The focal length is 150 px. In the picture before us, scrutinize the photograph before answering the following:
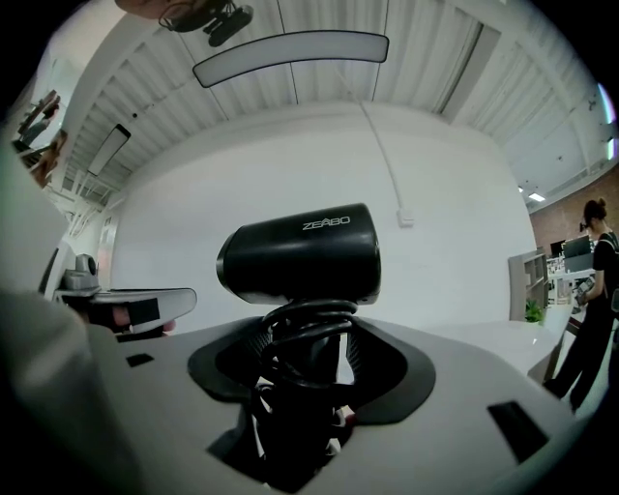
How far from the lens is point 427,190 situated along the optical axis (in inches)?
29.74

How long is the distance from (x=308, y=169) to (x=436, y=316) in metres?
1.14

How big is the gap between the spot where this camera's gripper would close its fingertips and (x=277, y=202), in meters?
0.80

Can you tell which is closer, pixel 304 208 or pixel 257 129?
pixel 304 208

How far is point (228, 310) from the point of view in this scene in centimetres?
70.1

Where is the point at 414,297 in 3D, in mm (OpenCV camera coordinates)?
(542, 267, 636)

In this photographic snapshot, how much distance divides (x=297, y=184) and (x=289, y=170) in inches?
4.89

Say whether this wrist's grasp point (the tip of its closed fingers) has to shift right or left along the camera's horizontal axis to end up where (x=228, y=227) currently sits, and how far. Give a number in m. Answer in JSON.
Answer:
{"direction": "left", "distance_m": 0.479}

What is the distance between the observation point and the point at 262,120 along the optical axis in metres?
1.04

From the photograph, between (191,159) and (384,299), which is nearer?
(384,299)

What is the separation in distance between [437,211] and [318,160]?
0.82 m

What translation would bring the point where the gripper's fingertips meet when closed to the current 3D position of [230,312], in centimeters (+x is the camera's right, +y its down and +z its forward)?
(-42.0, 31.2, 59.2)

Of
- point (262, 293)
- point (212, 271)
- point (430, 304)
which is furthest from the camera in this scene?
point (212, 271)

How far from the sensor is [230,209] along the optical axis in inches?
33.15

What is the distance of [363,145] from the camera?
869 mm

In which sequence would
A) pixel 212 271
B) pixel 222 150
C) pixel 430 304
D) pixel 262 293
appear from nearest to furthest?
1. pixel 262 293
2. pixel 430 304
3. pixel 212 271
4. pixel 222 150

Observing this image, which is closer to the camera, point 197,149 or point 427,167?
point 427,167

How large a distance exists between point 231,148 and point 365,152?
3.386ft

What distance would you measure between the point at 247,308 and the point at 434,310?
3.300ft

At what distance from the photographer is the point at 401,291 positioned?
2.135ft

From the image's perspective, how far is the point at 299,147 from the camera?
0.91 meters

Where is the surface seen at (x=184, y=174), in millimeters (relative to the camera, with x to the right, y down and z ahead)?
(-1114, -636, 988)

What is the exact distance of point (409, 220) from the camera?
2.302ft

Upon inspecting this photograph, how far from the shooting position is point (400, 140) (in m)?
0.86

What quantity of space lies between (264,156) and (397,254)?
3.464 feet

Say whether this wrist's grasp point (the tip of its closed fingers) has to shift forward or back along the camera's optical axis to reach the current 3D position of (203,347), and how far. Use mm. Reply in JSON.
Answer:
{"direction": "back", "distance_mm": 54}

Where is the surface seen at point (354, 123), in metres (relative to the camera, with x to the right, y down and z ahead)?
(0.358, -0.973, 0.932)
